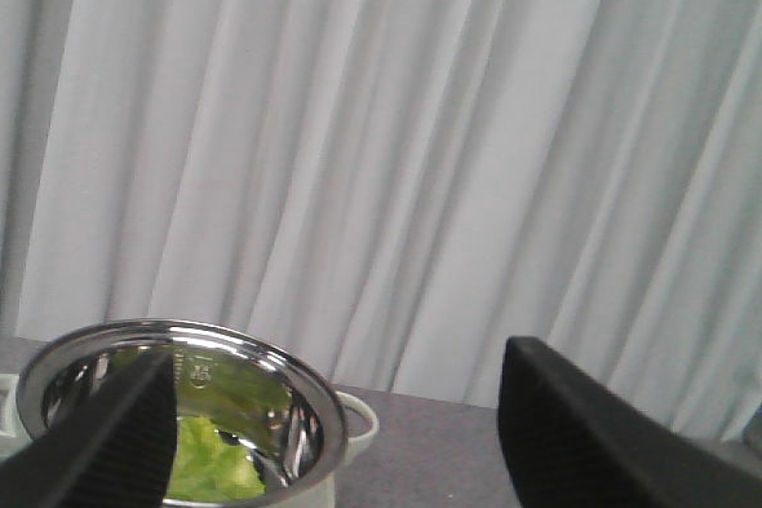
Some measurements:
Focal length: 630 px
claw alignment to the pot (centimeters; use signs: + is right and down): [-5.0, 27.1]
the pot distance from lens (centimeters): 54.4
